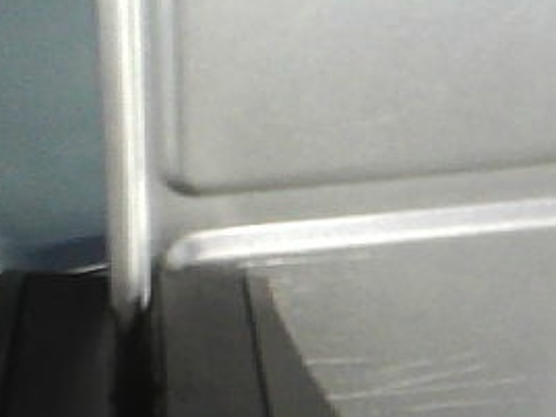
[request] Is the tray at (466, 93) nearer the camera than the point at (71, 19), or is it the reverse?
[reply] tray at (466, 93)
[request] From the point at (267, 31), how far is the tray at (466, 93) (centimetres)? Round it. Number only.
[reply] 3
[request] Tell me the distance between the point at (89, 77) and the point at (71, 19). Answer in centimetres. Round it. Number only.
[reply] 2
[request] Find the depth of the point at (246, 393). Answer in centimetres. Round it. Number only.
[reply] 9
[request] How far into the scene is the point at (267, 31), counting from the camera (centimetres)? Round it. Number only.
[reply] 12
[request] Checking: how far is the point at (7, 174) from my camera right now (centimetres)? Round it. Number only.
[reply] 29
